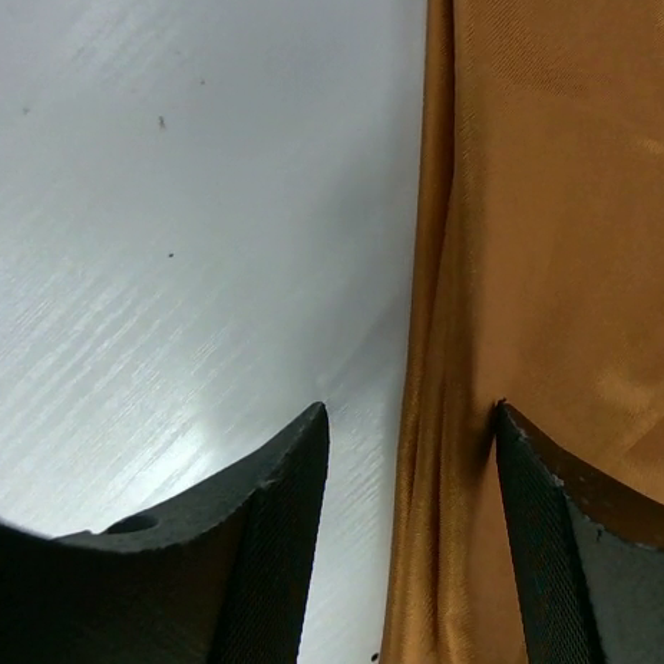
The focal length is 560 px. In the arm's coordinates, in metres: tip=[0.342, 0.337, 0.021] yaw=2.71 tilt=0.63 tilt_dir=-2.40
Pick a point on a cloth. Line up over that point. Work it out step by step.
Cloth: pixel (644, 258)
Going straight down, the gripper lands at: (406, 397)
Gap right in the image ≈ 0.068 m
Gap up in the image ≈ 0.034 m
Image right, in the arm's axes = (cos(yaw), sin(yaw)) = (cos(2.71), sin(2.71)) = (-0.908, 0.418)
Image up, in the arm's axes = (-sin(yaw), cos(yaw)) = (-0.418, -0.908)
Move = gap right · image right + gap up · image up = 0.068 · (-0.908, 0.418) + 0.034 · (-0.418, -0.908) = (-0.076, -0.002) m
Target = tip + move = (0.342, 0.337) + (-0.076, -0.002) = (0.266, 0.335) m
Length of the move = √((-0.076)² + (-0.002)²) = 0.076 m
Lined up to begin with (within 0.02 m)? 0.076 ≥ 0.02, so no
